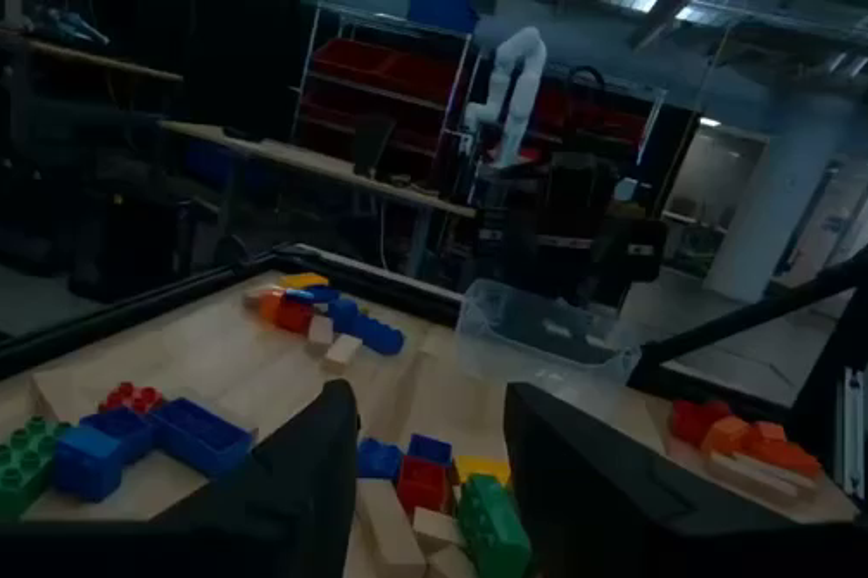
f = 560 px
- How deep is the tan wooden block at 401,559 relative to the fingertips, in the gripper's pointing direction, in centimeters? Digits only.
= 15.3
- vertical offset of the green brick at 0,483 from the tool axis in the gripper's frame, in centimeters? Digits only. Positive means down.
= 12.4
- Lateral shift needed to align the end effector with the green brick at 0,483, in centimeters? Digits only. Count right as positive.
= -21.0
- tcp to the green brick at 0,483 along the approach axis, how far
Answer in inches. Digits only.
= 5.6
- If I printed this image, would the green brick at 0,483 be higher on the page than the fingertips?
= no
